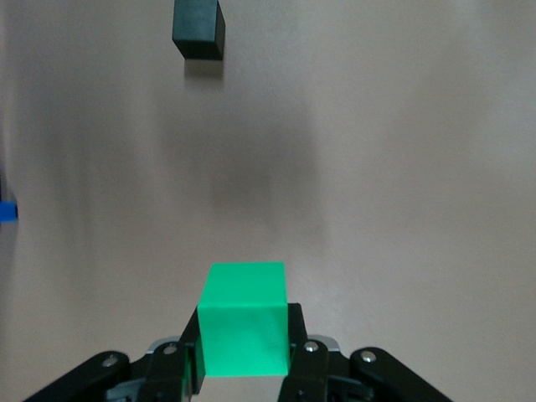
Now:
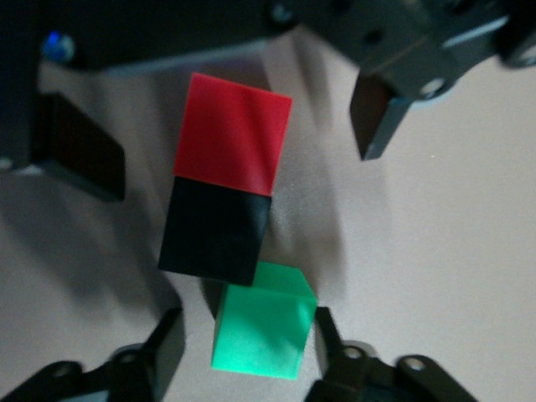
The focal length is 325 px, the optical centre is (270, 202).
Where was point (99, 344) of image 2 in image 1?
[105, 100]
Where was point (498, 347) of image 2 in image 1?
[337, 135]
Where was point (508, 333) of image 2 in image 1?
[344, 126]
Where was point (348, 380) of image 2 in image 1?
on the gripper
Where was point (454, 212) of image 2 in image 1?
[306, 46]
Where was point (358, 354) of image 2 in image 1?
on the gripper
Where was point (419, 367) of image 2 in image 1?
on the gripper
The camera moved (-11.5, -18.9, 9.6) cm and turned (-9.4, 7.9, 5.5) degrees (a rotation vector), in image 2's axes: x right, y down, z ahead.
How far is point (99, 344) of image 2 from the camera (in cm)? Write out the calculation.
In image 1: (105, 100)
Lens distortion: small
With the camera's turn undone = (105, 100) rotated by (9.4, -7.9, -5.5) degrees = (16, 47)
Shift in y = 47 - 344 = -297 px
Pixels from centre = 47 - 202 = -155 px
Depth = (focal length · move down - pixels from centre · move ahead) / shift = (325 · (-18.9) - (-155) · 9.6) / (-297) = (-6142.5 - (-1488)) / (-297) = -4654.5 / (-297) = 15.7 cm
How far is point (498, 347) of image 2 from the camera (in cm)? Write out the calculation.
In image 1: (337, 135)
Lens distortion: small
With the camera's turn undone = (337, 135) rotated by (9.4, -7.9, -5.5) degrees = (284, 74)
Shift in y = 74 - 347 = -273 px
Pixels from centre = 74 - 202 = -128 px
Depth = (focal length · move down - pixels from centre · move ahead) / shift = (325 · (-18.9) - (-128) · 9.6) / (-273) = (-6142.5 - (-1228.8)) / (-273) = -4913.7 / (-273) = 18.0 cm
